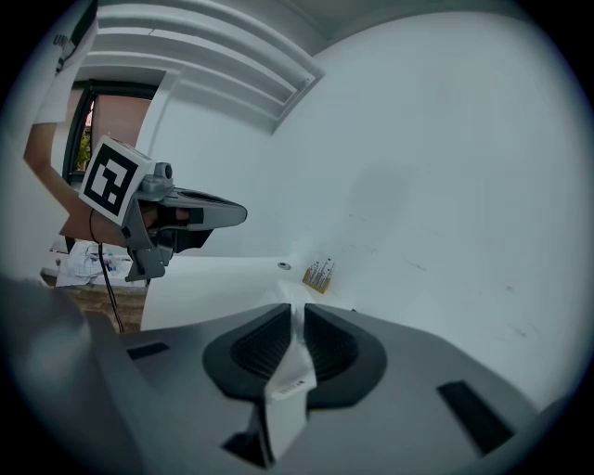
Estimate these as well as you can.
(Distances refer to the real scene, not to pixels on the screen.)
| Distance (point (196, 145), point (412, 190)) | 1.237 metres |
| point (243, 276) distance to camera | 0.467 metres |
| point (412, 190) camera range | 0.333 metres |
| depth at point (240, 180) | 1.002 metres |
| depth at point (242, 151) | 0.943 metres |
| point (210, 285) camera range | 0.363 metres |
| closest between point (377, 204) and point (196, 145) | Point (377, 204) |
